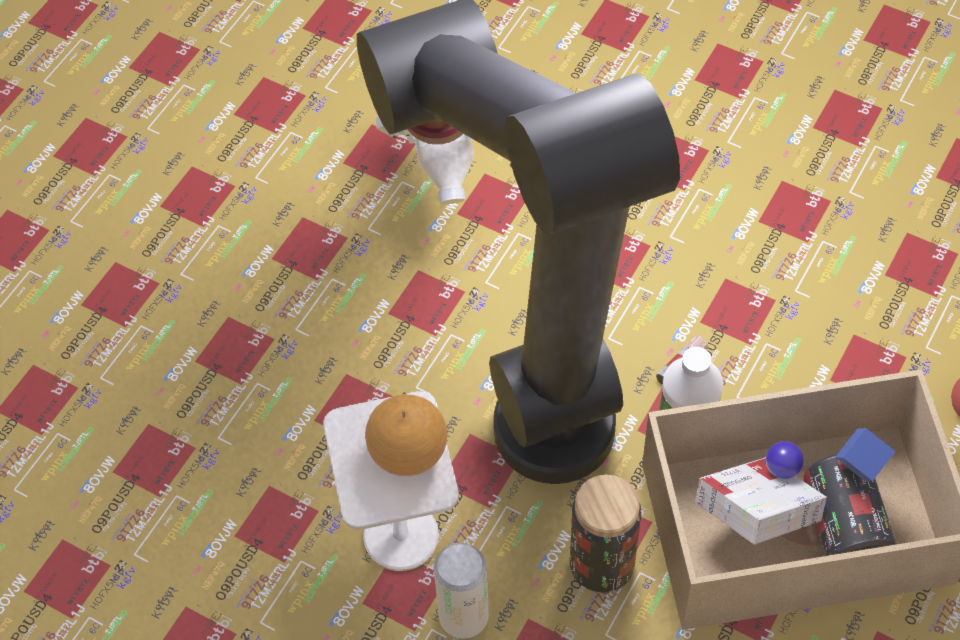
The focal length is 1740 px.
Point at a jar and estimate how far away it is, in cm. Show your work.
Pixel: (604, 533)
Opposite edges: (571, 531), (638, 535)
Apparent size = sqrt((638 - 571)^2 + (535 - 531)^2) = 67 px
True size: about 6.9 cm
Distance from the camera = focal length * true size / apparent size = 1740 * 6.9 / 67 = 179.2 cm
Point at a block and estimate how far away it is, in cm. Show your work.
Pixel: (865, 454)
Opposite edges: (847, 441), (882, 468)
Apparent size = sqrt((882 - 847)^2 + (468 - 441)^2) = 44 px
True size: about 4.5 cm
Distance from the camera = focal length * true size / apparent size = 1740 * 4.5 / 44 = 178.0 cm
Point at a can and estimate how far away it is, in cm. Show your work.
Pixel: (848, 509)
Opposite edges: (833, 455), (861, 549)
Apparent size = sqrt((861 - 833)^2 + (549 - 455)^2) = 98 px
True size: about 10.9 cm
Distance from the camera = focal length * true size / apparent size = 1740 * 10.9 / 98 = 193.5 cm
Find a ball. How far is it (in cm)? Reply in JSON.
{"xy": [784, 460], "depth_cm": 183.6}
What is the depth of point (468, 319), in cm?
205.9
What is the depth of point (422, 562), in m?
1.89
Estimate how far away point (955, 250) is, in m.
2.10
